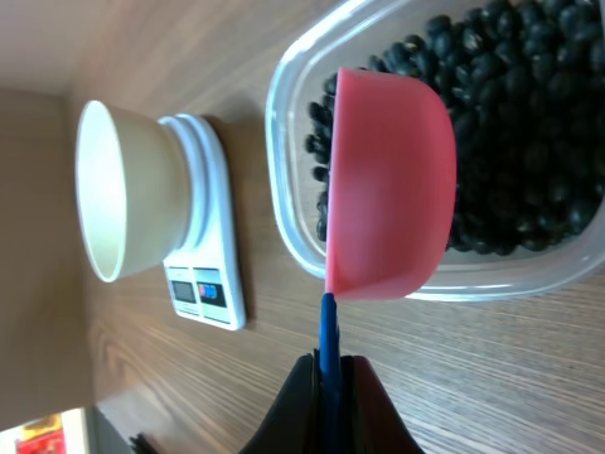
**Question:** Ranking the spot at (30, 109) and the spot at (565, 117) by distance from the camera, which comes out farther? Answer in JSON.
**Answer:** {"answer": "spot at (30, 109)"}

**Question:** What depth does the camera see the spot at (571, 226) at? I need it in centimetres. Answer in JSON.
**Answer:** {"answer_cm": 11.8}

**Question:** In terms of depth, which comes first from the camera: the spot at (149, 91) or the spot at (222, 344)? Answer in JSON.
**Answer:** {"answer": "spot at (222, 344)"}

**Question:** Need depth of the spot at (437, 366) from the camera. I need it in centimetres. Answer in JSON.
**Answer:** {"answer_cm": 23.0}

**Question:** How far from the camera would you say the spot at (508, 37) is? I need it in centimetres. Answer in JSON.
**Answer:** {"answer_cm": 14.0}

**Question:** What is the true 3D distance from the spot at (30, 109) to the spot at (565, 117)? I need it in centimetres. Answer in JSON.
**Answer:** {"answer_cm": 118.7}

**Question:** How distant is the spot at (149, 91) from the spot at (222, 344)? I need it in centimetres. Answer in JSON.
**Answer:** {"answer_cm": 35.3}

